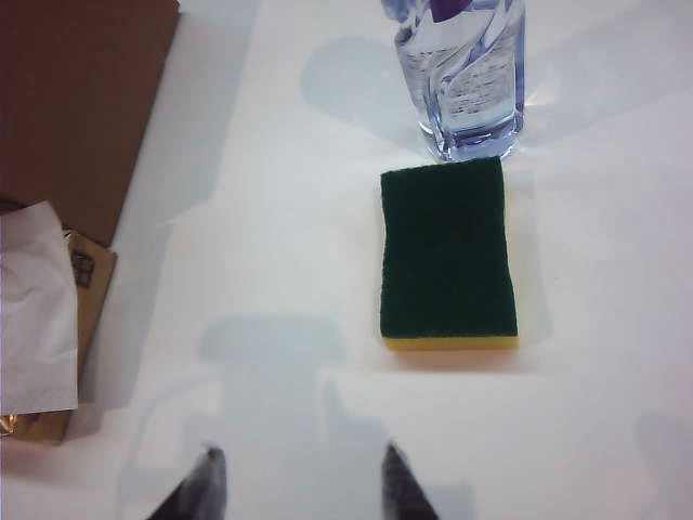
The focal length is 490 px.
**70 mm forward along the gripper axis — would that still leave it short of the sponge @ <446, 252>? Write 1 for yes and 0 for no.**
1

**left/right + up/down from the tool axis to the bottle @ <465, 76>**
60 mm to the right, 31 mm up.

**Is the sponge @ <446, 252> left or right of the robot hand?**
Right.

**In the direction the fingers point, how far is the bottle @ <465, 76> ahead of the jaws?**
About 191 mm.

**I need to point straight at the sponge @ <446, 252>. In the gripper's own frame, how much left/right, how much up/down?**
56 mm to the right, 55 mm down.

